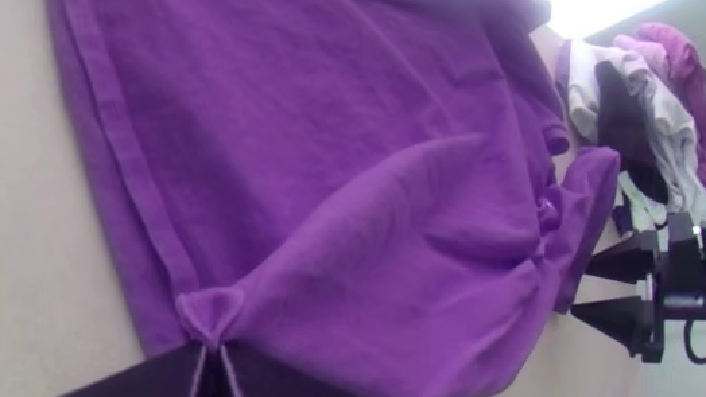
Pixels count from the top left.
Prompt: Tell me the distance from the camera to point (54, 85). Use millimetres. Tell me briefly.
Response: Maybe 176 mm.

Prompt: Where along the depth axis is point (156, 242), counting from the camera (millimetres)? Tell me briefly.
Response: Around 186 mm.

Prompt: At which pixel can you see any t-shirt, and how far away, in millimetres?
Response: (324, 155), 264 mm

